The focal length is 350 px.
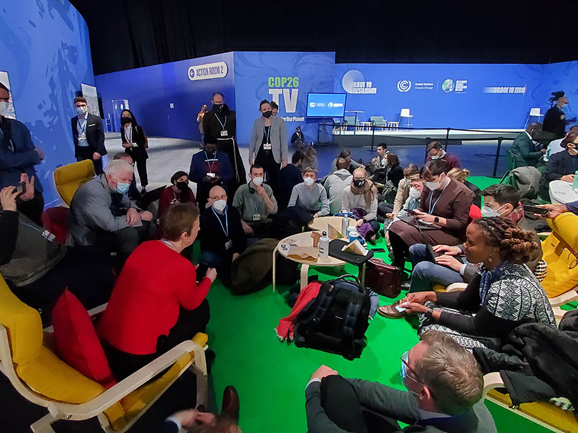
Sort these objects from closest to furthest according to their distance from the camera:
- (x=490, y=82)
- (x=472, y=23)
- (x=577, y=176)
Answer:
1. (x=577, y=176)
2. (x=472, y=23)
3. (x=490, y=82)

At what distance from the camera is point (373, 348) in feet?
9.04

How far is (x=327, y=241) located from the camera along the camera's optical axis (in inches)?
128

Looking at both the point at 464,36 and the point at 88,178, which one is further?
the point at 464,36

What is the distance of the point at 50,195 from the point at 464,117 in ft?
47.8

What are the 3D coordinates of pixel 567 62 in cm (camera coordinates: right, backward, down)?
(1015, -1299, -564)

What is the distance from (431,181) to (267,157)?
2644mm

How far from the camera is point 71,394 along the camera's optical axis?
139 centimetres

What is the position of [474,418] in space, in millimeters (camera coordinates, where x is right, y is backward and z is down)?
(658, -1259, 721)

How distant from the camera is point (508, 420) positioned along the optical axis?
2.11 metres

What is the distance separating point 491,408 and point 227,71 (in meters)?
9.35

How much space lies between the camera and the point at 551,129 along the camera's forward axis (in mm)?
7405

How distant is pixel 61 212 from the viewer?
3.18 meters

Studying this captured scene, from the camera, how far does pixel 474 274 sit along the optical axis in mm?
2688

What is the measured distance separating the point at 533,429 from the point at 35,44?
23.8ft

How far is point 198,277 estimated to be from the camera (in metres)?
2.99

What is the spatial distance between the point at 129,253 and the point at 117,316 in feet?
5.09

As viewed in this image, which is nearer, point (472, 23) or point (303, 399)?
point (303, 399)

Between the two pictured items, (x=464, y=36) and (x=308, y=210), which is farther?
(x=464, y=36)

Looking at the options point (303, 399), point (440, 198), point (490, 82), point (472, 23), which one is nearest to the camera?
point (303, 399)

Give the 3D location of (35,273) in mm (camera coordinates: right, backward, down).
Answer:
(-1822, -2462, 408)

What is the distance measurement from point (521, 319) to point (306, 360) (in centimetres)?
143

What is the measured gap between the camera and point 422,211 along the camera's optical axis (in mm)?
3747
